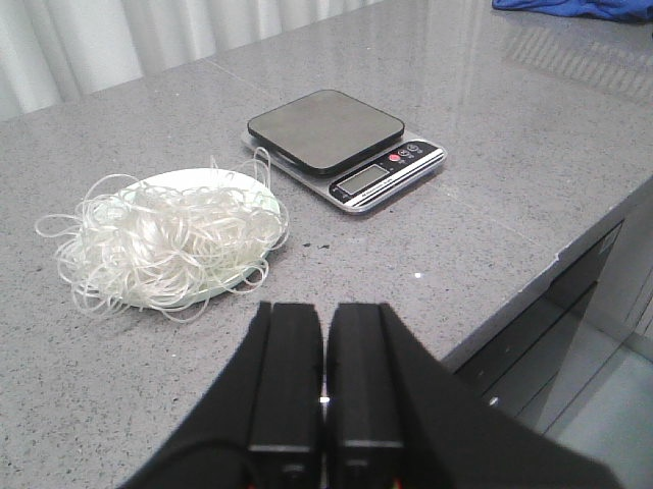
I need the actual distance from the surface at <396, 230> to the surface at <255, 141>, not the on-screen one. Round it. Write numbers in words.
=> twenty centimetres
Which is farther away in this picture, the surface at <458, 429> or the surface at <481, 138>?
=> the surface at <481, 138>
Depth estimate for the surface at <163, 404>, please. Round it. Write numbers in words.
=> thirty-four centimetres
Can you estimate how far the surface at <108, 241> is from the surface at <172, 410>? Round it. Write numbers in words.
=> fourteen centimetres
